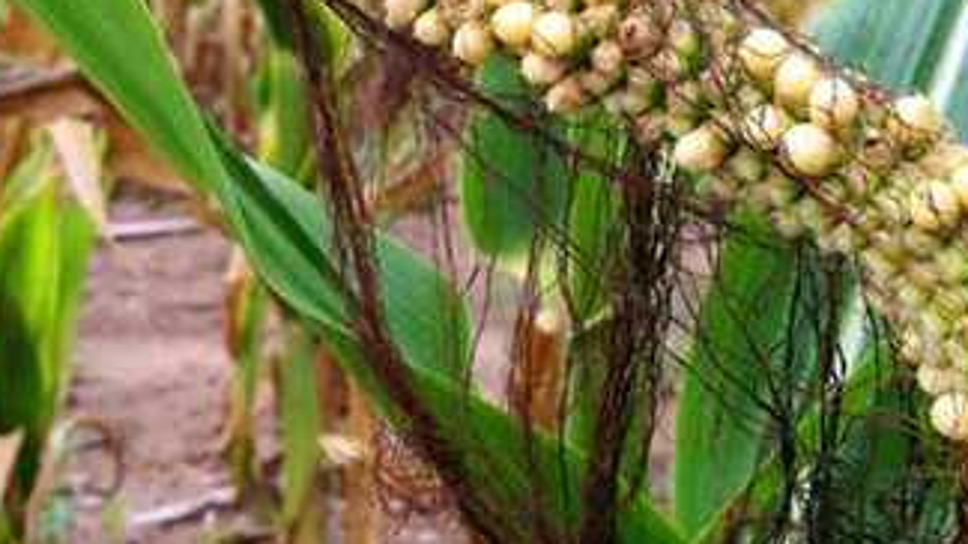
From where the picture was taken, the green leaf at (x=25, y=312) is about 211 centimetres away.
The camera sees the point at (x=664, y=34) at a depth of 110 centimetres.
The point at (x=814, y=141) lies at roughly 107 centimetres from the camera.
In this image, the depth of the point at (x=530, y=500) is roughly 123 centimetres.
Measured in 3D, the distance from the point at (x=664, y=34) to the green leaf at (x=25, y=312) is 108 centimetres.
Measured point to point, the point at (x=530, y=500) and the point at (x=867, y=28) are 24 centimetres apart.
Looking through the camera, the point at (x=867, y=28) is about 134 centimetres away.
